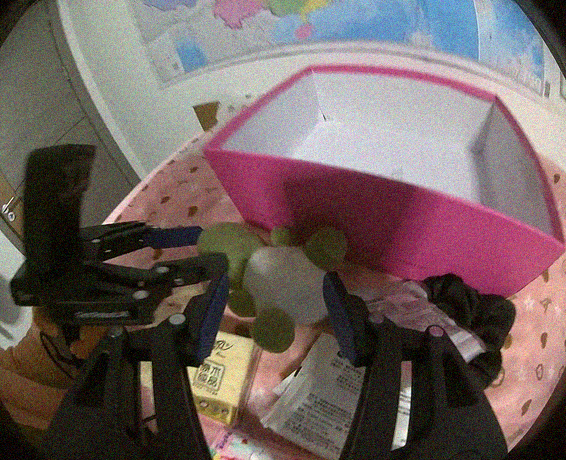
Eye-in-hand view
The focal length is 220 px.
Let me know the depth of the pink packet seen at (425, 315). 10 cm
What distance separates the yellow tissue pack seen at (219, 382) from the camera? 12 cm
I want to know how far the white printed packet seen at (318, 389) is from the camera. 11 cm
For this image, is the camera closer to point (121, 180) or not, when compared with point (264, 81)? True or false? false
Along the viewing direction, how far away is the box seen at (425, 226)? 10 cm
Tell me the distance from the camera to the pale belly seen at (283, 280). 14 cm
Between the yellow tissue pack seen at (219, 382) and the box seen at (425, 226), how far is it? 17 cm
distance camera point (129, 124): 85 cm
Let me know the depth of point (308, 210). 16 cm
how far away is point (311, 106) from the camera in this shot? 31 cm
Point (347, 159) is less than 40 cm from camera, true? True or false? true
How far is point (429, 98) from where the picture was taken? 21 cm
